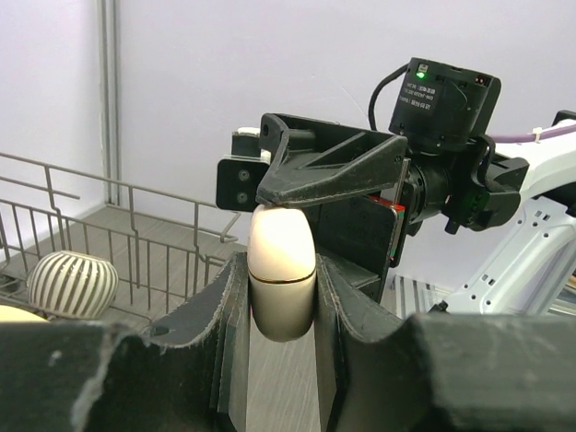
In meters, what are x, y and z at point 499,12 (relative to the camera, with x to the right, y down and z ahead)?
(0.351, -0.337, 0.591)

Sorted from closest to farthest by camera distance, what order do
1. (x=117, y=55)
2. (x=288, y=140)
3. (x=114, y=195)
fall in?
(x=288, y=140)
(x=117, y=55)
(x=114, y=195)

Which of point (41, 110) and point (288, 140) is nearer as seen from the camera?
point (288, 140)

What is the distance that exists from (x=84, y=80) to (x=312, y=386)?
0.733m

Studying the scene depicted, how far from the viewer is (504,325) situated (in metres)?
0.034

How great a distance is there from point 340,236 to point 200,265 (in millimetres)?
572

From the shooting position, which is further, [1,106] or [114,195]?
[114,195]

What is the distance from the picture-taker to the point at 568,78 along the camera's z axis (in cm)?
60.4

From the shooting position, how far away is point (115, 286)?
0.487 metres

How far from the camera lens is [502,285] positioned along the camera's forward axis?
0.446 meters

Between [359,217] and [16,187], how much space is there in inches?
27.68

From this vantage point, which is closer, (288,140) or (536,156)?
(288,140)

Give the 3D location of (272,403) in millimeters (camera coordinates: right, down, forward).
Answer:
(-21, 253, 483)

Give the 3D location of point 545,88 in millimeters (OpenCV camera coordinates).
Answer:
(445, -220, 617)

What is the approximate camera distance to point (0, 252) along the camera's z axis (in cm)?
62.5

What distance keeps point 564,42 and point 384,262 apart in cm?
64.6

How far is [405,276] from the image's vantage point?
2.699 ft

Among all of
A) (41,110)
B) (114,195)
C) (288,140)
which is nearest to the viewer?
(288,140)

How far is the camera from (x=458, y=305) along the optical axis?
47.4 centimetres

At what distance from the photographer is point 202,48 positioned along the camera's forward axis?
28.96 inches

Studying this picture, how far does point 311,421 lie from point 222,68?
0.653 meters

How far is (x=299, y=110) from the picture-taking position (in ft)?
2.403

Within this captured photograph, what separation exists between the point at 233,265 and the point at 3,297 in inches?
19.36
